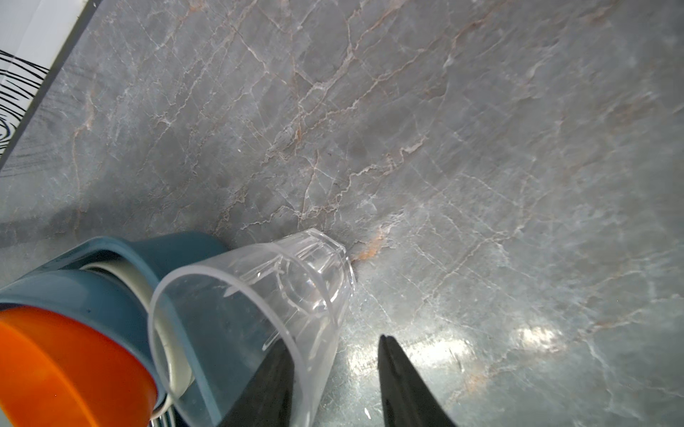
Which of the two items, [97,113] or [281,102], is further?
[97,113]

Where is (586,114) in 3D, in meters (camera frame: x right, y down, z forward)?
(0.117, -0.042, 0.110)

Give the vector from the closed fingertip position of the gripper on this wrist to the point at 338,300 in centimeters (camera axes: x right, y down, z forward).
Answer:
(0.4, 0.8, 7.6)

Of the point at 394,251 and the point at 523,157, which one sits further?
the point at 394,251

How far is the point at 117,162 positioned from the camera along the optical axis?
240 mm

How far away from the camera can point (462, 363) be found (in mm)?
151

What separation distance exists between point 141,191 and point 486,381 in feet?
1.042

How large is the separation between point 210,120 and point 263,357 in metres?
0.169

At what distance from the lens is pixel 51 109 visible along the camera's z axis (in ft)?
0.868

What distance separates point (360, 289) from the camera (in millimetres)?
168

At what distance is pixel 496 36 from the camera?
0.384 feet

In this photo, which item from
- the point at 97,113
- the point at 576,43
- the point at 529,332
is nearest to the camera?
the point at 576,43

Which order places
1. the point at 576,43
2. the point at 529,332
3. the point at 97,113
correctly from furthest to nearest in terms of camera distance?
the point at 97,113 > the point at 529,332 > the point at 576,43

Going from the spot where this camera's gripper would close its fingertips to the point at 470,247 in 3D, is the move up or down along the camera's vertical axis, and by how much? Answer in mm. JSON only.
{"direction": "up", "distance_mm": 31}

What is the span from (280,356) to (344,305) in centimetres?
9.7

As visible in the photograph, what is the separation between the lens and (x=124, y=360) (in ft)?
0.436

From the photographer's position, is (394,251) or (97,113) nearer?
(394,251)

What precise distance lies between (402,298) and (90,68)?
13.39 inches

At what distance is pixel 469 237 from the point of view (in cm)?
13.7

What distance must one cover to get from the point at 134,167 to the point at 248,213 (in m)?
0.138

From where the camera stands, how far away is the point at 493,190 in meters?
0.129

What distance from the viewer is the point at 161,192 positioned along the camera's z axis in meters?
0.224

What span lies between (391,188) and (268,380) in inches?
4.42

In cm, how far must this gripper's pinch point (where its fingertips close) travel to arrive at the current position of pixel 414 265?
7.9

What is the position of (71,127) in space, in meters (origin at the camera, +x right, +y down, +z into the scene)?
(-0.282, -0.085, 0.258)

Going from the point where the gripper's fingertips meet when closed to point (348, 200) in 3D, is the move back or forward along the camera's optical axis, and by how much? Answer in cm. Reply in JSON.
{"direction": "forward", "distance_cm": 6.5}

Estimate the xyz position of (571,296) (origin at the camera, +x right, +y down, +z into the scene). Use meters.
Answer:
(0.124, 0.041, 0.125)
